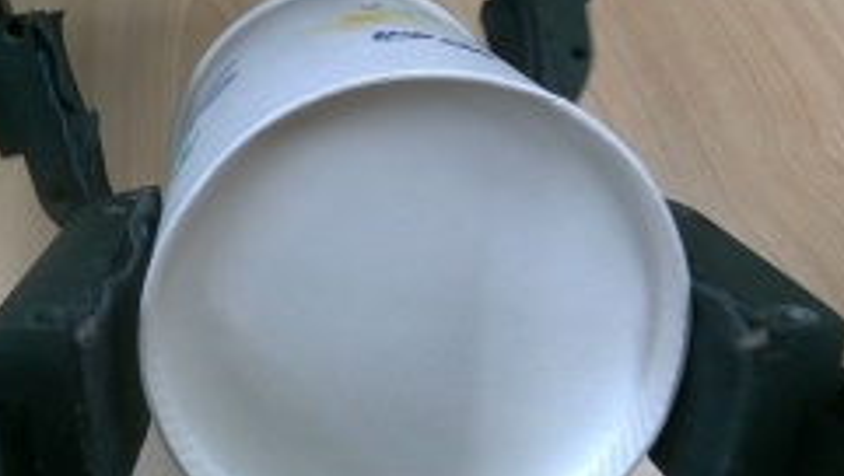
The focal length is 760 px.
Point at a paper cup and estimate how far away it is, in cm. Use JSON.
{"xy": [418, 285], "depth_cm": 7.5}
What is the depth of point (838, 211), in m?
0.206
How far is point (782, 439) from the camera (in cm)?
7.2
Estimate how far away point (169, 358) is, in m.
0.076
